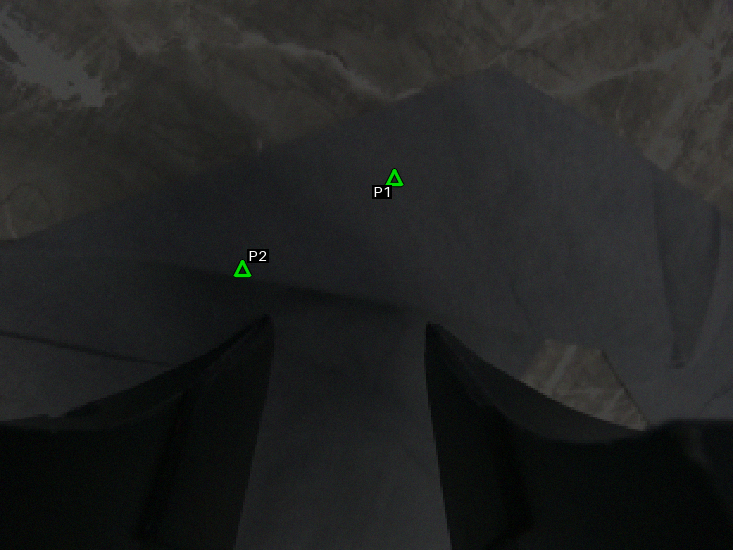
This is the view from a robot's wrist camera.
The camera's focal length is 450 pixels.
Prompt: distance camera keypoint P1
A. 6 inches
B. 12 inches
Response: A. 6 inches

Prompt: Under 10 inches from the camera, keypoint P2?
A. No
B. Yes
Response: B. Yes

